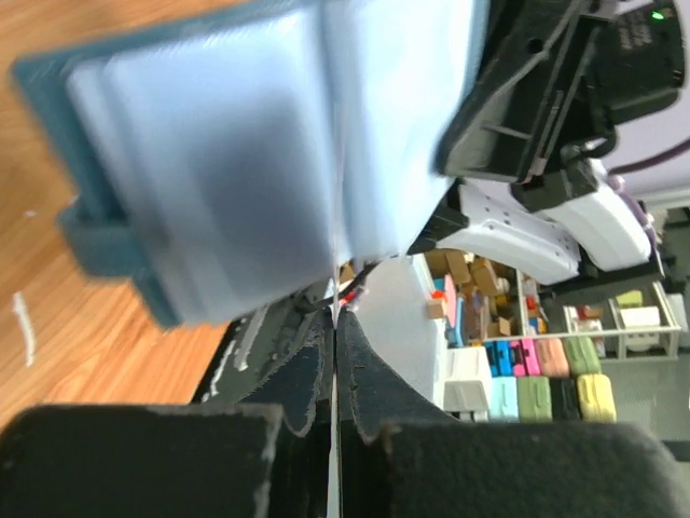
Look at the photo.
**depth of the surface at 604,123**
12.4 inches.

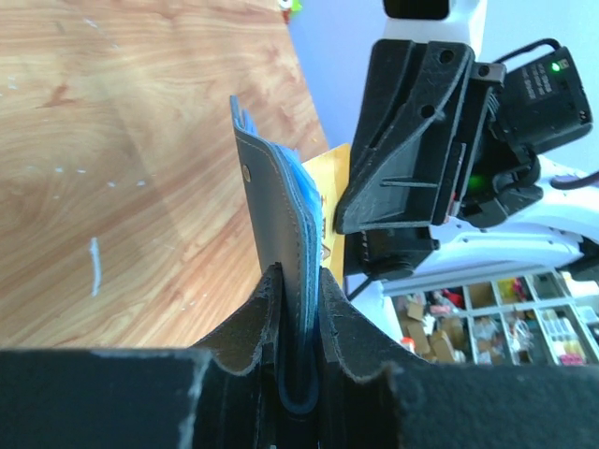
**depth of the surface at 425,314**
170.9 inches.

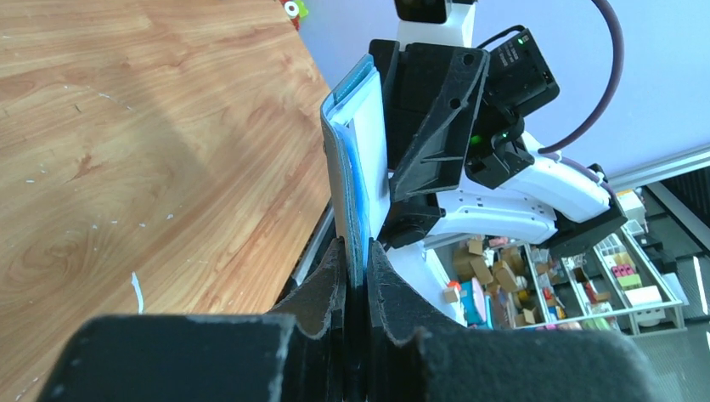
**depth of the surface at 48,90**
10.3 inches.

